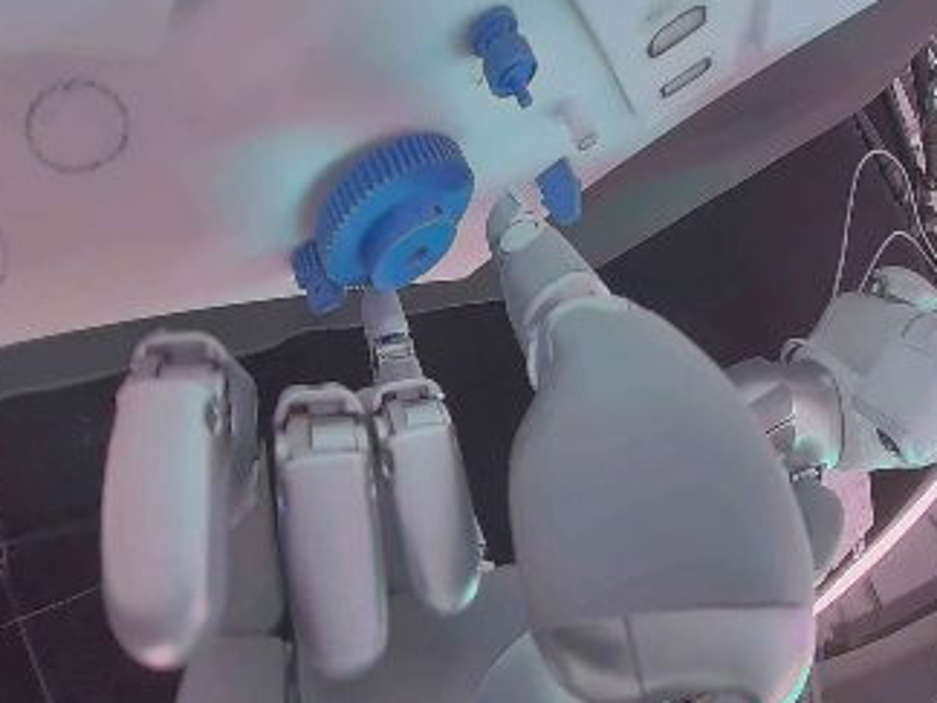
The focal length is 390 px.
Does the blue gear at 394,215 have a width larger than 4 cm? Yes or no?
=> Yes
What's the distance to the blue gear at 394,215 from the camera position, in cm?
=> The depth is 12.4 cm.
